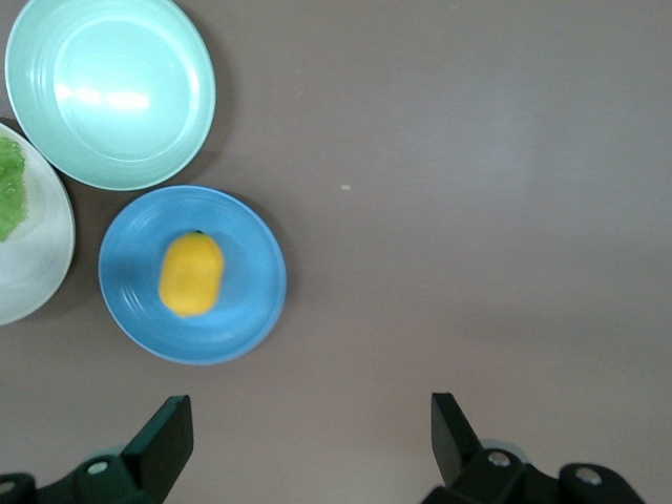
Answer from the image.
Question: Tell me the width of the lemon at [192, 268] in the real world. [centimetres]
Answer: 5.7 centimeters

Question: Tell me the width of the blue plate at [244, 315] in the real world. [centimetres]
Answer: 19.7 centimeters

Question: Distance from the lemon at [192, 268] to the blue plate at [244, 315]? [centimetres]
Answer: 8.6 centimeters

Question: Let me know the length of the lemon at [192, 268]. [centimetres]
Answer: 8.6 centimeters

